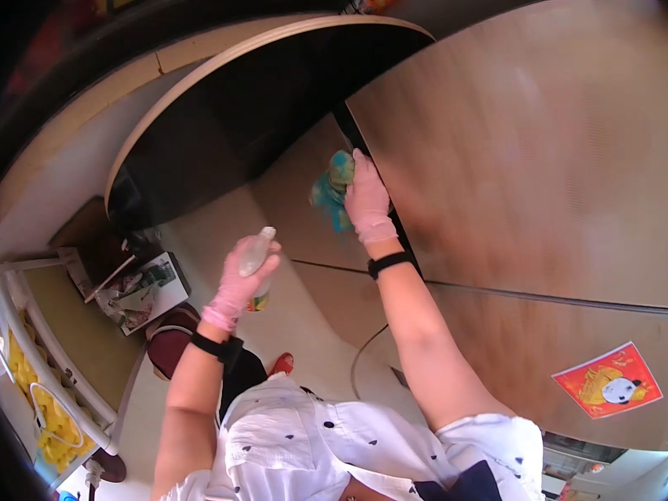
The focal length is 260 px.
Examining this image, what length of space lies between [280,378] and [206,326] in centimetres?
23.9

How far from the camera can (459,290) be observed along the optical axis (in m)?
0.441

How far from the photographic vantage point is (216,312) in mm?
349

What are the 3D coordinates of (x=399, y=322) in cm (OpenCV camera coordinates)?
(9.8, 11.1, 37.6)

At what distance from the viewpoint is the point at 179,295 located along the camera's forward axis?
70.3 centimetres

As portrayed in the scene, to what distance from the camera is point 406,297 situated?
14.85 inches

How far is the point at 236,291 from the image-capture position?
1.207 feet

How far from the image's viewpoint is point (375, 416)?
0.253 metres

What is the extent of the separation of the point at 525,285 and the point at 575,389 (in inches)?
11.31

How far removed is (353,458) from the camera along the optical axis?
19.7cm

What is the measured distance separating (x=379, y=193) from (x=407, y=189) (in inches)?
2.10

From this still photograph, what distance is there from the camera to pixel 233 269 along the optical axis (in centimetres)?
37.8

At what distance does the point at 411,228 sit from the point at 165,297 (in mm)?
748

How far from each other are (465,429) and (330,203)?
458 millimetres

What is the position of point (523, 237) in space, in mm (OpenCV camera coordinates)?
(256, -18, 282)

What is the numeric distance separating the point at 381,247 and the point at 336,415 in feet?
0.894

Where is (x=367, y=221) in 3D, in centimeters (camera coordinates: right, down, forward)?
(5.7, -5.0, 43.2)

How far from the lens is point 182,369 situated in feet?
1.015
